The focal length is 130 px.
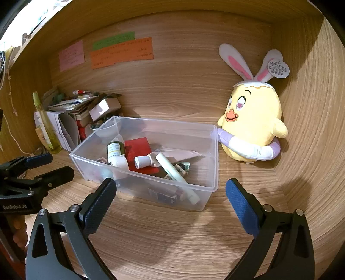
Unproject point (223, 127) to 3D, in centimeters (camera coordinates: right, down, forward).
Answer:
(11.6, -3.4, 27.0)

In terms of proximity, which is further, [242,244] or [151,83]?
[151,83]

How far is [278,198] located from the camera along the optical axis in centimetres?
18.4

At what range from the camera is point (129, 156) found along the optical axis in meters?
0.258

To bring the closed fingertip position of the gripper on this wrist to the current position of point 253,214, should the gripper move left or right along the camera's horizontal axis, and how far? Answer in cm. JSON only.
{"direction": "right", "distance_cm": 4.7}

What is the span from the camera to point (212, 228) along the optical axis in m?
0.167

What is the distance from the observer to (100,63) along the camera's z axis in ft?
1.037

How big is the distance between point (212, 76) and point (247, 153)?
0.217 m

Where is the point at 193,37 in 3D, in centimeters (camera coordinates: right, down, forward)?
(5.7, -25.8, 25.0)

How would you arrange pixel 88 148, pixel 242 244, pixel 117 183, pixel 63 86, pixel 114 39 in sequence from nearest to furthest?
1. pixel 242 244
2. pixel 117 183
3. pixel 88 148
4. pixel 114 39
5. pixel 63 86

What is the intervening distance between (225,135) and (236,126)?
0.027 m

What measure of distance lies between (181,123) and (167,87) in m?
0.125

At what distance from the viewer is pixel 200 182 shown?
0.243 metres

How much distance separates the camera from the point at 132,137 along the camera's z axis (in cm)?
34.7

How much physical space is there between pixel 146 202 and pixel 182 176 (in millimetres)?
80

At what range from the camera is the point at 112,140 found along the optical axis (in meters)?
0.330

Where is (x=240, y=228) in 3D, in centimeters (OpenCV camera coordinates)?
(11.2, 13.7, 15.7)

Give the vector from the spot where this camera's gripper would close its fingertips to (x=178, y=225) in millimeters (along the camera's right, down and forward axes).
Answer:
(12, 91, 48)

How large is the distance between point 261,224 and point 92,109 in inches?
16.38

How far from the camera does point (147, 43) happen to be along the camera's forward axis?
27.4cm

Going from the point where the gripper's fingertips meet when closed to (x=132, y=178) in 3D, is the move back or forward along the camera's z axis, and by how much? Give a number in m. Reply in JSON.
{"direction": "forward", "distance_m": 0.048}

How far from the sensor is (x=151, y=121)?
30.1 centimetres

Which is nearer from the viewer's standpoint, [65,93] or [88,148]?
[88,148]

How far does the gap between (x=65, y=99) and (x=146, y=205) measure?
1.428 feet

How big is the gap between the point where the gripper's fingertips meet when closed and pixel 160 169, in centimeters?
11.1

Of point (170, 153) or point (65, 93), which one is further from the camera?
point (65, 93)

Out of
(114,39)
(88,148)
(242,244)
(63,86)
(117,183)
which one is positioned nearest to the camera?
(242,244)
